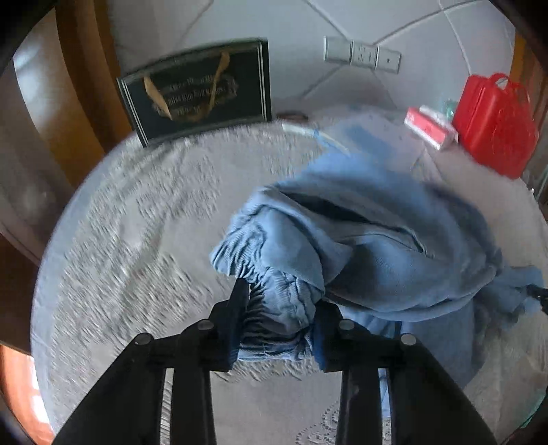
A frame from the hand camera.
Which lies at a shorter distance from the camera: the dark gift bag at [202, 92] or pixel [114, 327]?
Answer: Pixel [114, 327].
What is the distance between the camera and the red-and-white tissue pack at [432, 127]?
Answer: 33.6 centimeters.
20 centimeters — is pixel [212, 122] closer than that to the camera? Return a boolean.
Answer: False
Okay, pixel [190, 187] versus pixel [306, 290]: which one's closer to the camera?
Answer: Pixel [306, 290].
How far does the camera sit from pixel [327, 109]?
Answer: 42.9 centimeters.
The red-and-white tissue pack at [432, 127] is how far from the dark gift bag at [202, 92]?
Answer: 49.1 centimeters.
